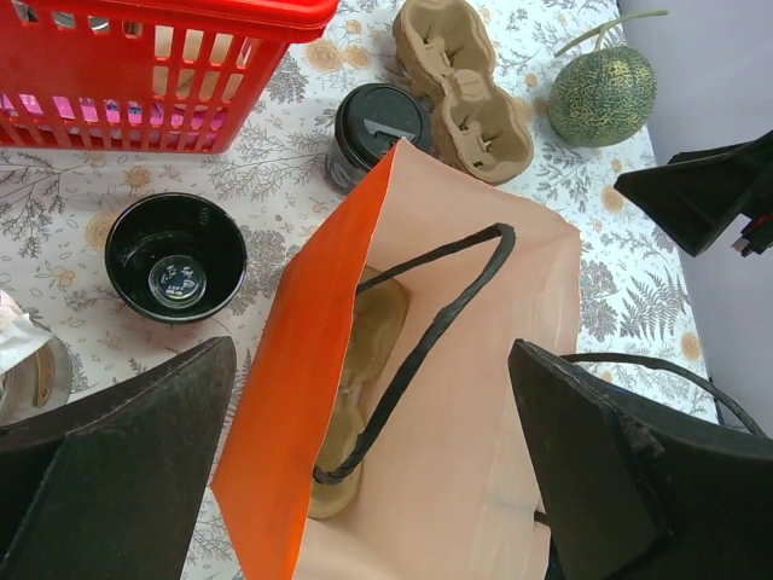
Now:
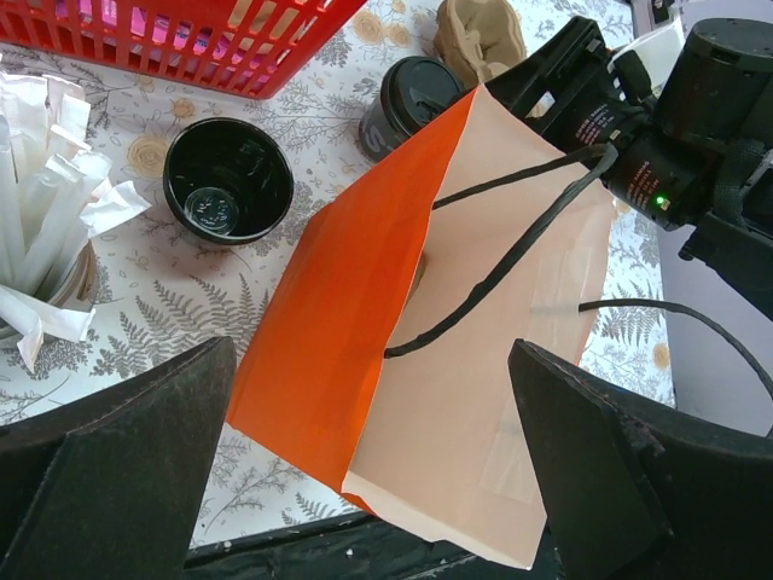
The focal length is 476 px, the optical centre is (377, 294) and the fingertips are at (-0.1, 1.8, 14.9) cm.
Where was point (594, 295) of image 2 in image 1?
[570, 341]
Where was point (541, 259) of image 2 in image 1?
[514, 301]
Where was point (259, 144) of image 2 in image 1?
[205, 211]
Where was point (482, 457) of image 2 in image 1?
[470, 532]
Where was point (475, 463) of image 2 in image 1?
[464, 538]
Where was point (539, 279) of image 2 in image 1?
[514, 325]
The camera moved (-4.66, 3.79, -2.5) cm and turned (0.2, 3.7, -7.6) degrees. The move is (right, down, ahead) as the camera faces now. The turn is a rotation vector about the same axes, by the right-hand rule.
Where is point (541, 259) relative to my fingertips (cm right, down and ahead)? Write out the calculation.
Same point in image 1: (514, 301)
Lens distortion: small
Without the rotation = (514, 301) rotated by (-0.2, -3.7, 7.6) degrees = (479, 318)
Parallax in x = 479 - 541 = -62 px
Pixels from centre = 479 - 377 = 102 px
Depth = (focal length * move right - pixels from centre * move ahead) / parallax = (476 * (-4.66) - 102 * (-2.5)) / (-62) = (-2218.16 - (-255)) / (-62) = -1963.16 / (-62) = 31.7 cm
Right of the camera = (x - centre x) * depth / focal length = (541 - 377) * 31.7 / 476 = 10.9 cm
Down from the camera = (y - centre y) * depth / focal length = (259 - 294) * 31.7 / 476 = -2.3 cm
Offset = (right, down, depth) - fingertips = (10.9, -2.3, 31.7) - (-0.1, 1.8, 14.9) = (11.0, -4.1, 16.8) cm
Between the fingers? no
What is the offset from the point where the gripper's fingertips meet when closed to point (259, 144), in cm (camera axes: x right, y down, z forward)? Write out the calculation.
Same point in image 1: (205, 211)
Lens distortion: small
Without the rotation = (205, 211) rotated by (-0.2, -3.7, 7.6) degrees = (182, 186)
Parallax in x = 182 - 259 = -77 px
Pixels from centre = 182 - 377 = -195 px
Depth = (focal length * move right - pixels from centre * move ahead) / parallax = (476 * (-4.66) - (-195) * (-2.5)) / (-77) = (-2218.16 - 487.5) / (-77) = -2705.66 / (-77) = 35.1 cm
Right of the camera = (x - centre x) * depth / focal length = (259 - 377) * 35.1 / 476 = -8.7 cm
Down from the camera = (y - centre y) * depth / focal length = (144 - 294) * 35.1 / 476 = -11.1 cm
Offset = (right, down, depth) - fingertips = (-8.7, -11.1, 35.1) - (-0.1, 1.8, 14.9) = (-8.6, -12.9, 20.2) cm
Between the fingers? no
